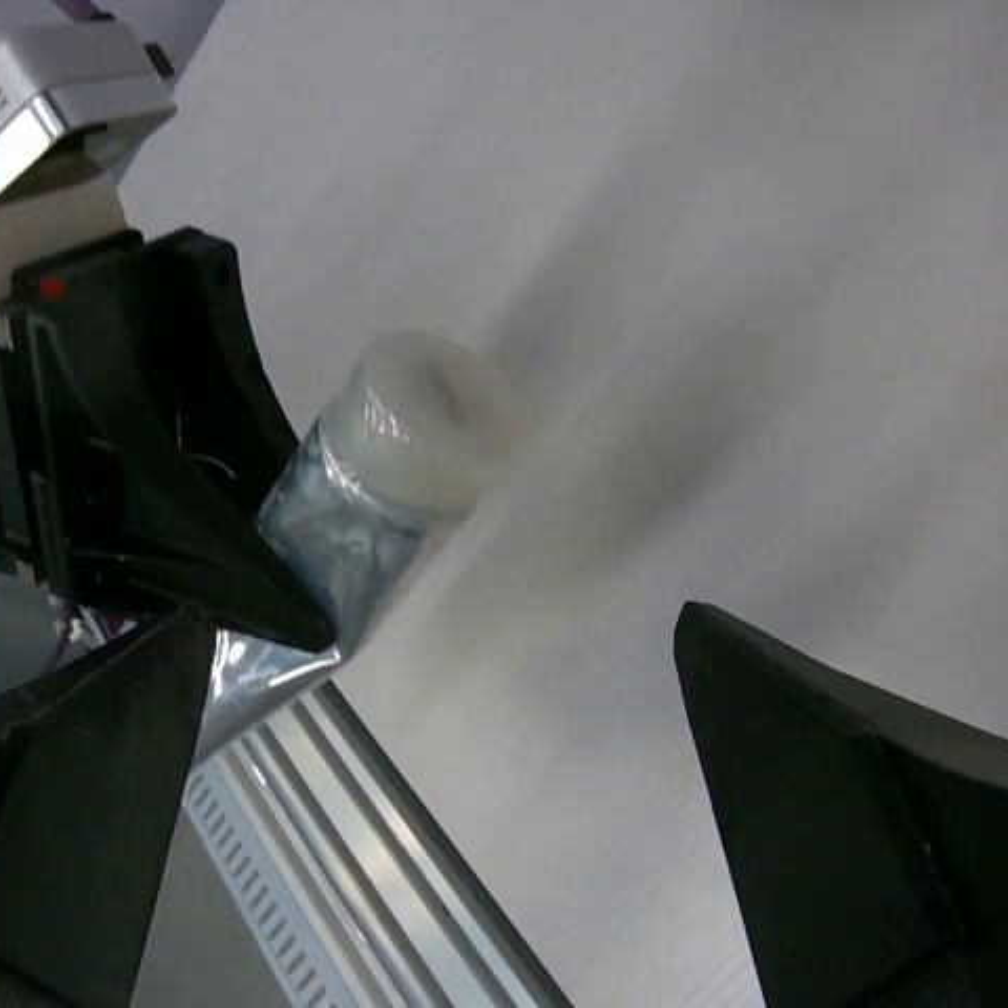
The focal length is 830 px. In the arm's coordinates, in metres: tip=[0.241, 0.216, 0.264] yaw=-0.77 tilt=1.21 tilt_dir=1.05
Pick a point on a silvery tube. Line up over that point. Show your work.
Silvery tube: pixel (397, 456)
Spot straight below the gripper: (771, 685)
Offset right in the image ≈ -0.033 m
Offset up in the image ≈ 0.046 m
Image right, in the arm's axes = (cos(yaw), sin(yaw)) = (cos(-0.77), sin(-0.77)) = (0.718, -0.696)
Image up, in the arm's axes = (-sin(yaw), cos(yaw)) = (0.696, 0.718)
Move = offset right × image right + offset up × image up = -0.033 × (0.718, -0.696) + 0.046 × (0.696, 0.718) = (0.008, 0.056) m
Goal = tip + move = (0.241, 0.216) + (0.008, 0.056) = (0.249, 0.272) m
Distance to move = √(0.008² + 0.056²) = 0.057 m
Lined up to begin with (within 0.02 m)? 0.057 ≥ 0.02, so no
